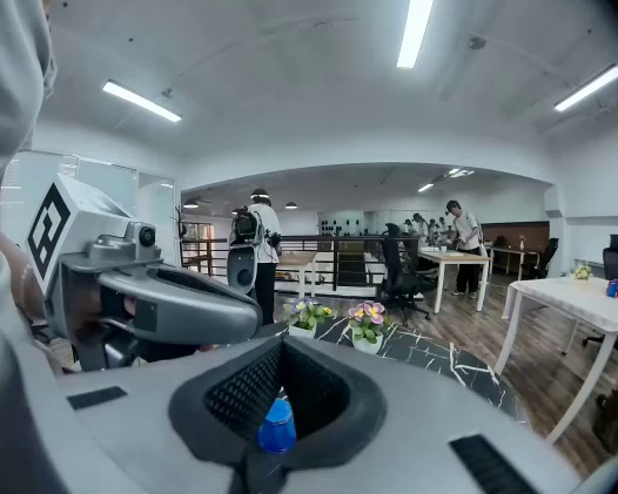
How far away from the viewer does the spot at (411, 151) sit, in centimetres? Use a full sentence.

The spot at (411, 151) sits 235.2 cm from the camera.

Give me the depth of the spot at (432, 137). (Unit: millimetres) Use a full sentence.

Looking through the camera, the spot at (432, 137) is about 2259 mm away.

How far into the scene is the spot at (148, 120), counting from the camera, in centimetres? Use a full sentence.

The spot at (148, 120) lies at roughly 181.9 cm from the camera.

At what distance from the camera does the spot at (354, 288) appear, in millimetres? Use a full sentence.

Measured from the camera, the spot at (354, 288) is 3008 mm away.

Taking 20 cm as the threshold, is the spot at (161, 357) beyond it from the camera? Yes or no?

no

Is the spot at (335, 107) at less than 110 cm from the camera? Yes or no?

no

